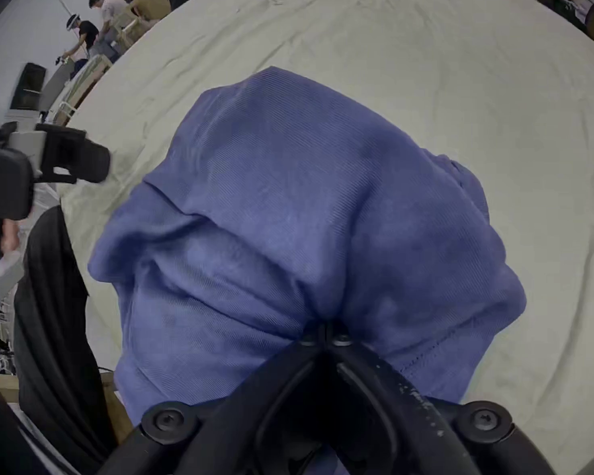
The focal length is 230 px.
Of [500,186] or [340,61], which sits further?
[340,61]

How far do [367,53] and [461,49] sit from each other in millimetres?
99

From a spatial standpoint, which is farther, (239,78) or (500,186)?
(239,78)

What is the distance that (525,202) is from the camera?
8.8 cm

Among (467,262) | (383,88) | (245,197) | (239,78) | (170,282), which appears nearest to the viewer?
(467,262)

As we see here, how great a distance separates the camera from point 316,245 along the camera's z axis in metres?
0.084

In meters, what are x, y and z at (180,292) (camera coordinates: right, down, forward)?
(-0.062, 0.029, 0.110)

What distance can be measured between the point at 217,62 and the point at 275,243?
0.242 meters

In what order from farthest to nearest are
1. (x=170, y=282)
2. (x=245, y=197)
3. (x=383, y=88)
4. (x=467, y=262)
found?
(x=383, y=88), (x=170, y=282), (x=245, y=197), (x=467, y=262)

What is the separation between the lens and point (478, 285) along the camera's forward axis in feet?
0.218

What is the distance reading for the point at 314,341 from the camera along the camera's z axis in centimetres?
8.6

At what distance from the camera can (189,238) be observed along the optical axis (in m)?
0.107

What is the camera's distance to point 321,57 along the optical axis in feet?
0.519

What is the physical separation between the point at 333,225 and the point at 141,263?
117 mm

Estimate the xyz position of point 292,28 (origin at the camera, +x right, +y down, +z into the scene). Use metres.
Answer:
(-0.015, -0.234, 0.186)

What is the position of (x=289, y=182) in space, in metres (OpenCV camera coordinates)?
(-0.003, -0.021, 0.087)

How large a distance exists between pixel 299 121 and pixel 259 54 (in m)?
0.178

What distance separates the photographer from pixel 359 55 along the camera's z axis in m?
0.149

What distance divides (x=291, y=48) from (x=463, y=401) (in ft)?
0.995

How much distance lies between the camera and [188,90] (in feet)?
0.651

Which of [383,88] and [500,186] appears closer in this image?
[500,186]

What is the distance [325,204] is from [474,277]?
0.209 ft

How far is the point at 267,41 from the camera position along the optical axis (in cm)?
18.8
